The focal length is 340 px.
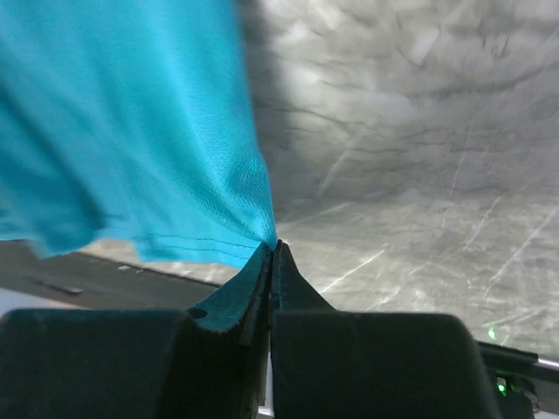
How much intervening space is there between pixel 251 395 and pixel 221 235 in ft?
0.344

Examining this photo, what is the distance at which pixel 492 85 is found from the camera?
0.104 metres

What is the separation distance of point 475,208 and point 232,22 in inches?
4.69

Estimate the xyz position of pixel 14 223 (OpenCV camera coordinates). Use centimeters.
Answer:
(-16.4, 0.9, 20.5)

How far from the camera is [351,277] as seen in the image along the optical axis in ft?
0.688

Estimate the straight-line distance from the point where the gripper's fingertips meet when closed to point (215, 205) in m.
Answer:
0.033

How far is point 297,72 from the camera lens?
115mm

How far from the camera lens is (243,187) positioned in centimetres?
13.6

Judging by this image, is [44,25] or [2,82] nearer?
[44,25]

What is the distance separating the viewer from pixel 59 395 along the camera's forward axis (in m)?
0.029

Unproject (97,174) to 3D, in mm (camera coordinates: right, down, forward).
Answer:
(-98, -17, 176)

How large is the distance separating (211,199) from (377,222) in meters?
0.079

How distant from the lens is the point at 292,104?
12.5 cm

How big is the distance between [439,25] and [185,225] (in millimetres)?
141

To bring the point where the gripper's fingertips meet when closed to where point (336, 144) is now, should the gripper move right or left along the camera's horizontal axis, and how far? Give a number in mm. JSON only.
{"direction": "right", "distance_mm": 25}

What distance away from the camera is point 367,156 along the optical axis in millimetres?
136

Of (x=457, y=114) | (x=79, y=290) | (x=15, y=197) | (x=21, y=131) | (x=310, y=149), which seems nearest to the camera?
(x=457, y=114)

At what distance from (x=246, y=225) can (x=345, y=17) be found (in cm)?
9.0

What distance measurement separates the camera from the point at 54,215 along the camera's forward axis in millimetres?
194

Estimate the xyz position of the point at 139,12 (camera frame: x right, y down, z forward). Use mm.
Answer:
(-46, -60, 105)

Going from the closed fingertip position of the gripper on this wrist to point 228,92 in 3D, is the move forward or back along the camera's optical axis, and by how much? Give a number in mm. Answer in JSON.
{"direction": "back", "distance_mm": 35}

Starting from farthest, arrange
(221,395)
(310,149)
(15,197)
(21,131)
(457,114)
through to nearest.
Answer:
(15,197) → (21,131) → (310,149) → (457,114) → (221,395)

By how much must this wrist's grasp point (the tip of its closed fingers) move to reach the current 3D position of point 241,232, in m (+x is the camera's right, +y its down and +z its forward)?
(-0.016, -0.007, 0.010)

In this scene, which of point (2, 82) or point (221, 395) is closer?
point (221, 395)

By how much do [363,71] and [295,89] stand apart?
0.95 inches

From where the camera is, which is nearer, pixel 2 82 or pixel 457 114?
pixel 457 114

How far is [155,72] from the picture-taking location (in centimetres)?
11.8
